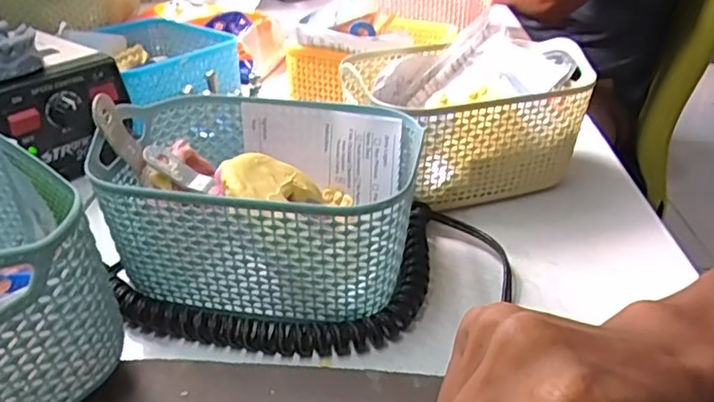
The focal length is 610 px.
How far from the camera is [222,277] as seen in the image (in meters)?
0.307

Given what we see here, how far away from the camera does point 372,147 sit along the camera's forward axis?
36.4cm

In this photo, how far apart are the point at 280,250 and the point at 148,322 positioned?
3.39 inches

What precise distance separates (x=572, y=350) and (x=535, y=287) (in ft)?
0.610

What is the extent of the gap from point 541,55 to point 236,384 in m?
0.333

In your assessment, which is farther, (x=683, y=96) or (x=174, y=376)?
(x=683, y=96)

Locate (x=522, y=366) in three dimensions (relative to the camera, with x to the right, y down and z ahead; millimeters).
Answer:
(48, 48, 175)

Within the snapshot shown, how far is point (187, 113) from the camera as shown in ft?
1.252

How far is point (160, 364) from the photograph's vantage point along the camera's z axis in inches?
11.67

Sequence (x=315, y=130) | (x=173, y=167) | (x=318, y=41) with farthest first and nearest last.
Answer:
(x=318, y=41)
(x=315, y=130)
(x=173, y=167)

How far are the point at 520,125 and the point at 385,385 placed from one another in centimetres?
19.8

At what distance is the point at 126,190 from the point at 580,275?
0.261m

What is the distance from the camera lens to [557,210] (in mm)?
433

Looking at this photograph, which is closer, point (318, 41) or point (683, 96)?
point (318, 41)

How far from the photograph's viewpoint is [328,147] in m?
0.379

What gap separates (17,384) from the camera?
231 mm

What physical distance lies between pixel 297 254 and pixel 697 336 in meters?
0.170

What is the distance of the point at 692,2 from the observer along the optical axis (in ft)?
3.556

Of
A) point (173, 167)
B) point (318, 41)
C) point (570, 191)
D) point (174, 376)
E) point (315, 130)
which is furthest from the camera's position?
point (318, 41)

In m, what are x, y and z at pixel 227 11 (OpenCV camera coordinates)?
(-0.136, -0.199, 0.639)

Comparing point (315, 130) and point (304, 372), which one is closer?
point (304, 372)

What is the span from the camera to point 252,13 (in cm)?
64.1

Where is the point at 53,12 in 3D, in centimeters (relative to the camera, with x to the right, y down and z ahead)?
(-28.8, -17.9, 57.6)
